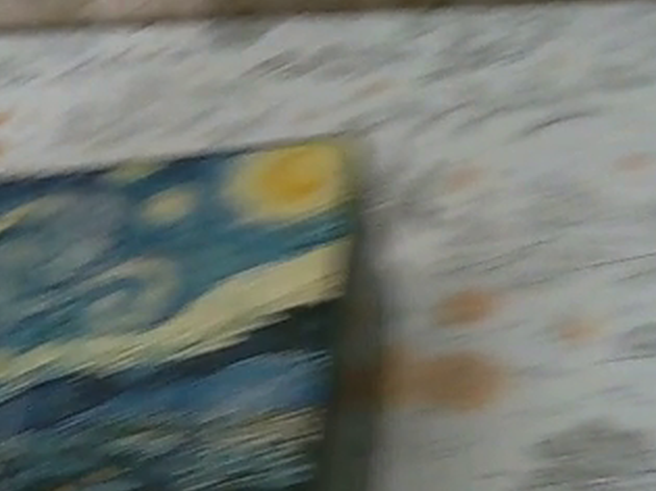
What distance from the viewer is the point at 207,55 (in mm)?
551

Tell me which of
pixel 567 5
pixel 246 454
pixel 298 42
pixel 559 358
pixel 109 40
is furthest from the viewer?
pixel 109 40

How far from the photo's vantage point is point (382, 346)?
34.6 cm

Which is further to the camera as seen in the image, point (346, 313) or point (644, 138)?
point (644, 138)

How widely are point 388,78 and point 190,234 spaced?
0.226 metres

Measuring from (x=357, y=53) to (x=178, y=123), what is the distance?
0.383 feet

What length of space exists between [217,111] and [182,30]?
115 millimetres

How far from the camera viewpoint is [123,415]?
0.241 m

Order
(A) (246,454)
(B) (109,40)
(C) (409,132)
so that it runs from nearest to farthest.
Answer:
(A) (246,454) < (C) (409,132) < (B) (109,40)

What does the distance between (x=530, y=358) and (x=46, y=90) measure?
40.6cm

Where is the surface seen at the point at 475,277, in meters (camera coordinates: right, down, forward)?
(0.064, 0.015, 0.359)

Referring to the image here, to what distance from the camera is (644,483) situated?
0.277 m

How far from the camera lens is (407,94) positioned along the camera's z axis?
0.466 meters

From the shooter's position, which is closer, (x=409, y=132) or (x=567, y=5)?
(x=409, y=132)

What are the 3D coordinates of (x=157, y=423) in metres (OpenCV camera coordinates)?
(-0.051, 0.053, 0.235)

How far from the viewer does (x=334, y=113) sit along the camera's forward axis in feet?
1.543

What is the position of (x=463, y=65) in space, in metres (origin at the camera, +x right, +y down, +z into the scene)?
(0.075, -0.099, 0.471)

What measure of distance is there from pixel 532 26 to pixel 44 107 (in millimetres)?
321

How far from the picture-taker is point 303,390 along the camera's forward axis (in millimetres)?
231

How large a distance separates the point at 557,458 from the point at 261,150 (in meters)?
0.158

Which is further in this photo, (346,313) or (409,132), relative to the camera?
(409,132)

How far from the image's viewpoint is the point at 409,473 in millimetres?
300

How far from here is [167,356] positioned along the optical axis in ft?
0.832
